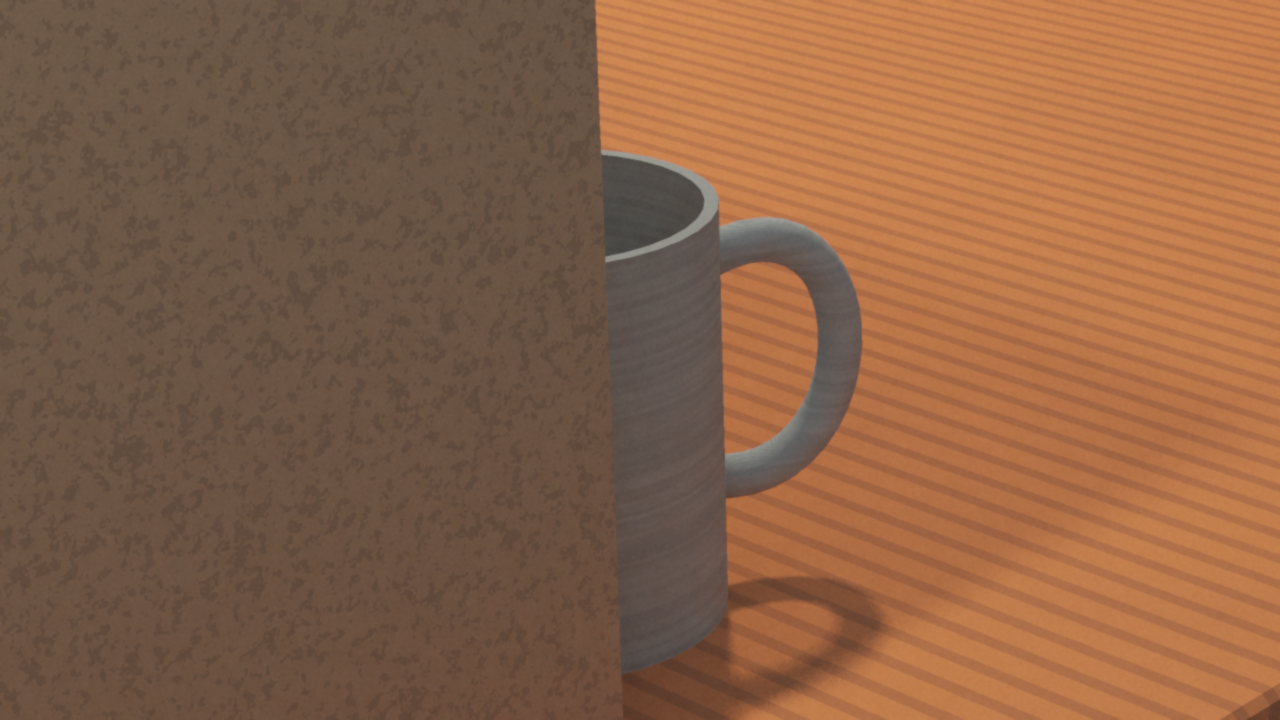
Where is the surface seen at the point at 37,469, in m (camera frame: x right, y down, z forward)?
(-0.098, 0.018, 0.506)

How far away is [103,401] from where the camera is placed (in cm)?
51.1

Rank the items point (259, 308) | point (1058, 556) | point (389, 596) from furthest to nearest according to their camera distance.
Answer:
point (1058, 556) > point (389, 596) > point (259, 308)

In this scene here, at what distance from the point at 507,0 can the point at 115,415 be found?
10.0 cm

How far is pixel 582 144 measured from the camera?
56.0 cm

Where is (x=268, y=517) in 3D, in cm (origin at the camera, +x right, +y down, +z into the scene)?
(-6.4, 2.7, 53.9)

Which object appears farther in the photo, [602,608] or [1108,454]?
[1108,454]

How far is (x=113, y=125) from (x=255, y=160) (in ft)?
0.093

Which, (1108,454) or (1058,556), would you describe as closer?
(1058,556)

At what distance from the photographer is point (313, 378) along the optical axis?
537mm

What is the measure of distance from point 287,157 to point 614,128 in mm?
490

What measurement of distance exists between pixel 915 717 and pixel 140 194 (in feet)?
0.708

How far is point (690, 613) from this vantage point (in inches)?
26.18

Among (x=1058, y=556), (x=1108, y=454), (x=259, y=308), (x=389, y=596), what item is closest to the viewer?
(x=259, y=308)

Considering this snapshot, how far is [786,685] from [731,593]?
45 mm

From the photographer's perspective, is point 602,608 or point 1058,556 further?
point 1058,556

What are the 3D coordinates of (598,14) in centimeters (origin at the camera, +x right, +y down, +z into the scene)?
(-1.5, -12.6, 113.2)

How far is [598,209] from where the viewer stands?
1.861 ft

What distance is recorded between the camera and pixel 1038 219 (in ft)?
2.994

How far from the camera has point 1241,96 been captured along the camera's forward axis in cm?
101.6

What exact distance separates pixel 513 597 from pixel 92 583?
0.301 ft

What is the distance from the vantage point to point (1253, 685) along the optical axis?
64.4 cm

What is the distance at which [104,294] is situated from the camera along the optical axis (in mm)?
505
